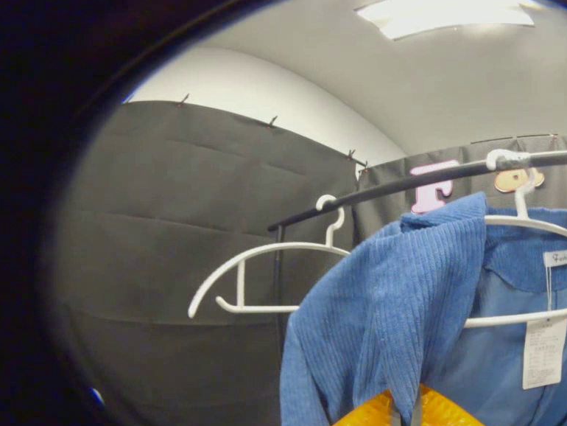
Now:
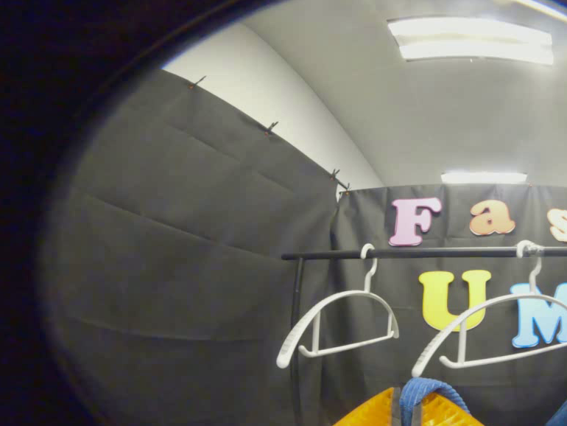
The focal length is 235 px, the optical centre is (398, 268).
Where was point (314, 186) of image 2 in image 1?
[329, 168]
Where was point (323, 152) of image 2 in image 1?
[337, 136]
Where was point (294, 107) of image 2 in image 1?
[296, 102]
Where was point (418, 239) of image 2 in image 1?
[440, 203]
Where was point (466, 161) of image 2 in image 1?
[492, 126]
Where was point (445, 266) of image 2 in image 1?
hidden
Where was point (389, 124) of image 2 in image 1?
[402, 100]
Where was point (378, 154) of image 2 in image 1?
[400, 132]
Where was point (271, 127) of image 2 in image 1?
[272, 121]
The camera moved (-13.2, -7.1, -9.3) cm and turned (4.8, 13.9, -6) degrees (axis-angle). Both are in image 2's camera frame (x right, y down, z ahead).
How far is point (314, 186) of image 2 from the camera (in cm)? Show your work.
Match in image 1: (329, 168)
Lens distortion: too large to triangulate
Depth by eye ~ 122.8 cm
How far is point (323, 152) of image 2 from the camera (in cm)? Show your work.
Match in image 1: (337, 136)
Lens distortion: too large to triangulate
Depth by eye ~ 176.2 cm
